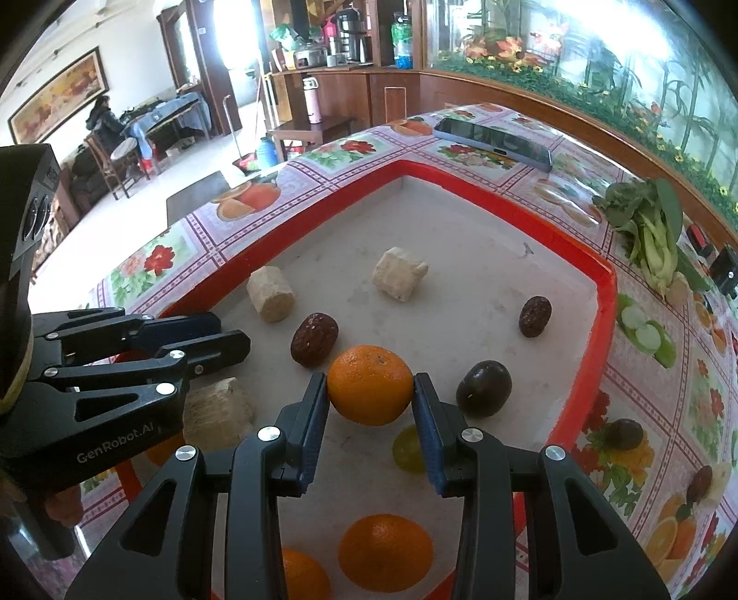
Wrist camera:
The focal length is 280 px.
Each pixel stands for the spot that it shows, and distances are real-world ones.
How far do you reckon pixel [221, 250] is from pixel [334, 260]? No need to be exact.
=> 0.10 metres
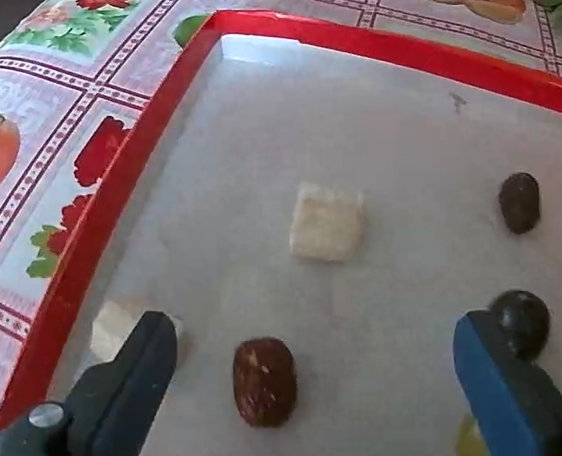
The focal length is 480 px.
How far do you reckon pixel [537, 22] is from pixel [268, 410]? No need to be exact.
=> 0.30 metres
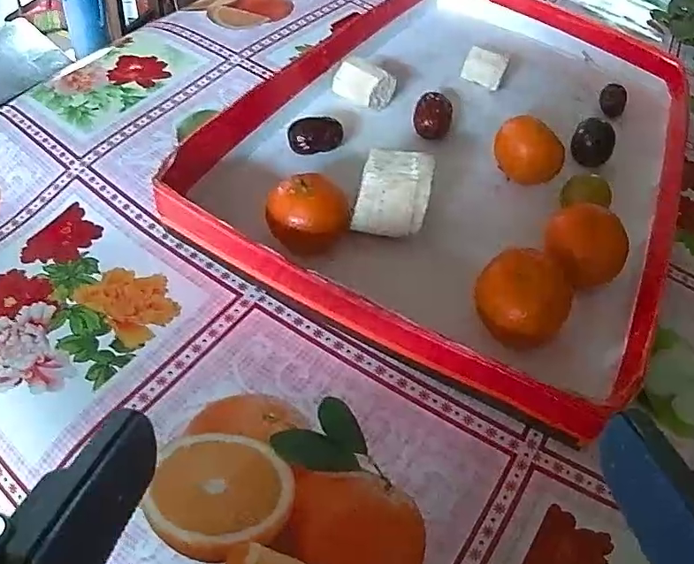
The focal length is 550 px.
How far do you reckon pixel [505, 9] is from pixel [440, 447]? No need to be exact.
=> 0.32 metres
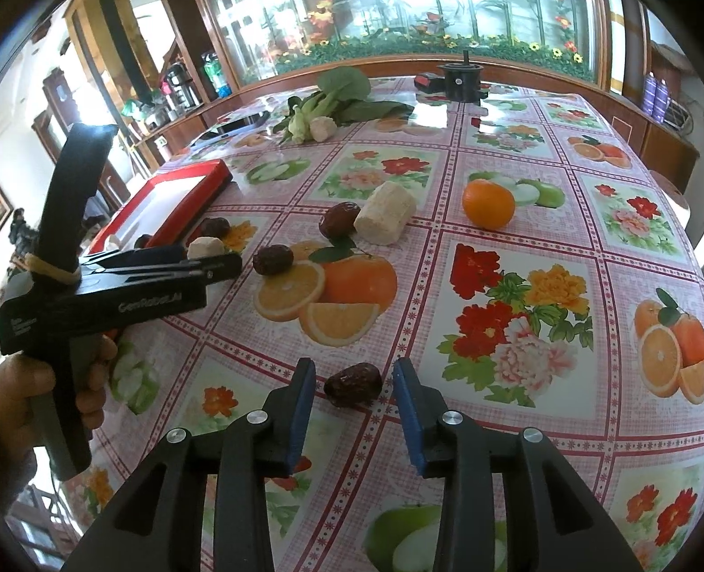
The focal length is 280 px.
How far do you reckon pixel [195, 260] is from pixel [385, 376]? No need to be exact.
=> 0.13 metres
